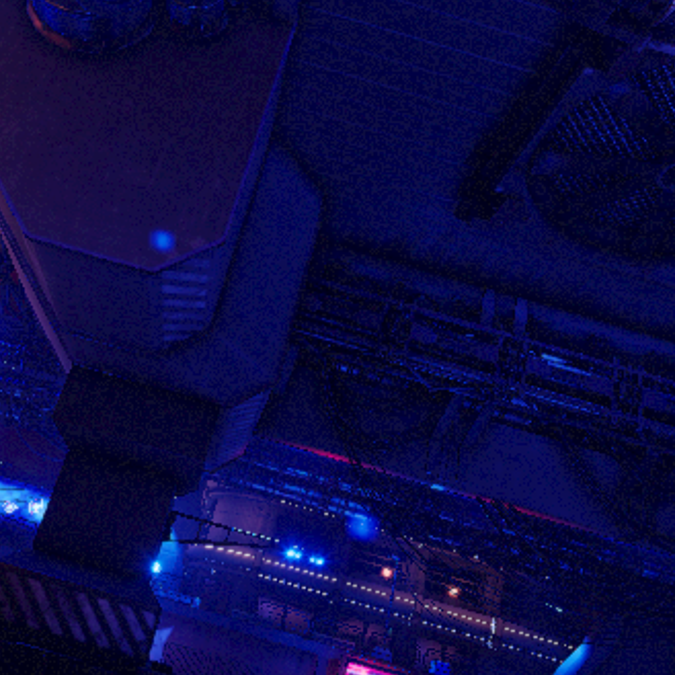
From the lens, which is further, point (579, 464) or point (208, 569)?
point (208, 569)

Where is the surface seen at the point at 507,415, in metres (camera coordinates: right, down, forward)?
(4.40, 2.11, 18.21)

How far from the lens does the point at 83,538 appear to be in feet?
36.7

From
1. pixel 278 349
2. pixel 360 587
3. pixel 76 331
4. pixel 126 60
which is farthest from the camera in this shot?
pixel 360 587

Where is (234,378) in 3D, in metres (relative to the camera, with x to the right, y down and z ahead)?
(-1.95, 0.77, 12.00)

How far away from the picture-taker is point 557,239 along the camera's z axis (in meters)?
12.9

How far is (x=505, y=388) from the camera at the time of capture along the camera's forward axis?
553 inches

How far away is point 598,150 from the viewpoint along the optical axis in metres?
11.5

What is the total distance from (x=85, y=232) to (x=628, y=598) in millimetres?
33312

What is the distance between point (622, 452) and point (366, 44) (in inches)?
468

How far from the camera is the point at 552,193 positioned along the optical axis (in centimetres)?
1259

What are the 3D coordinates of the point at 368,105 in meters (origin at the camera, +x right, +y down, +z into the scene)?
(0.47, -4.18, 12.27)

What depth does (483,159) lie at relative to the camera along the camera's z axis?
12.7 meters

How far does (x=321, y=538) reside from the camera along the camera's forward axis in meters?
41.6

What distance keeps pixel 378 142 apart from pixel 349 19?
2667 mm

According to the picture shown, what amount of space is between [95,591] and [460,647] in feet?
117

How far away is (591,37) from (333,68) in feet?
13.3

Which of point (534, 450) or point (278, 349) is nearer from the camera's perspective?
point (278, 349)

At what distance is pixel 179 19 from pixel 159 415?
6656 millimetres

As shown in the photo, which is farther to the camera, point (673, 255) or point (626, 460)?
point (626, 460)

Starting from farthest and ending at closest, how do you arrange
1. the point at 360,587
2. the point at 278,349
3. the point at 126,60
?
the point at 360,587
the point at 278,349
the point at 126,60

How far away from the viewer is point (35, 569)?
10391mm

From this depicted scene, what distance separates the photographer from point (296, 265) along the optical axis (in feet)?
44.4
